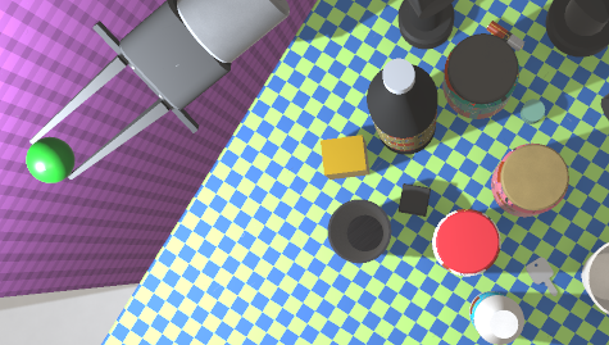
When you look at this picture and think about how far things are from the camera, which would you say is nearer, the spot at pixel 369,212 or the bottle at 496,317?
=> The bottle at 496,317
What's the depth of the jar at 530,180 in this frame?
=> 91.4 cm
Estimate the camera's range to the spot at pixel 522,300.
=> 100.7 cm
How far is the jar at 530,180 located from the bottle at 496,317?
=> 16.8 cm
